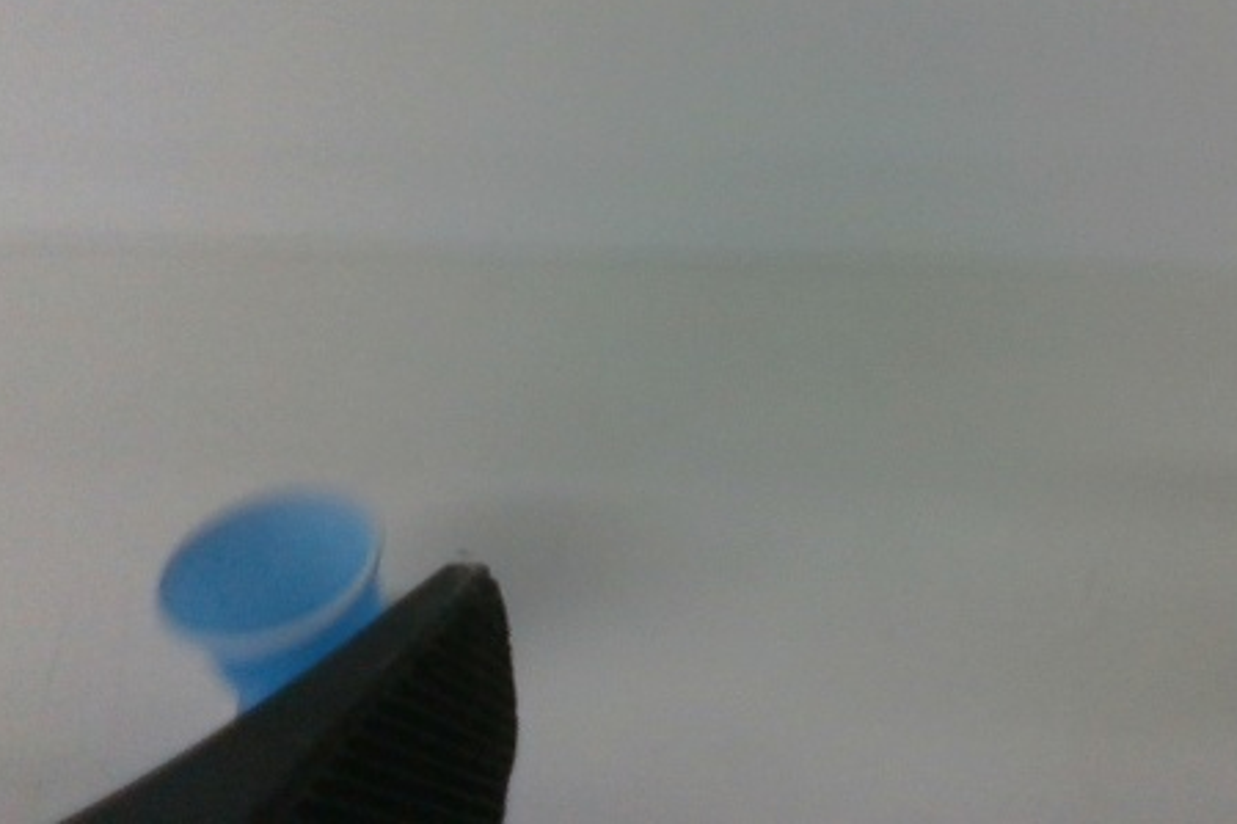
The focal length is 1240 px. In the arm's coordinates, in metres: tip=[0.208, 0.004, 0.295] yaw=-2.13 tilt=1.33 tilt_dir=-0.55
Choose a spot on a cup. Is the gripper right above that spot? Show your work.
Cup: at (274, 591)
Going straight down, the gripper lands: below the image
Error right in the image ≈ -0.202 m
Error up in the image ≈ 0.225 m
Image right, in the arm's axes = (cos(yaw), sin(yaw)) = (cos(-2.13), sin(-2.13)) = (-0.531, -0.848)
Image up, in the arm's axes = (-sin(yaw), cos(yaw)) = (0.848, -0.531)
Move = error right * image right + error up * image up = -0.202 * (-0.531, -0.848) + 0.225 * (0.848, -0.531) = (0.298, 0.052) m
New position = tip + move = (0.208, 0.004) + (0.298, 0.052) = (0.506, 0.056) m
Distance to move = sqrt(0.298^2 + 0.052^2) = 0.303 m
Lined up (within 0.02 m)? 0.303 >= 0.02, so no
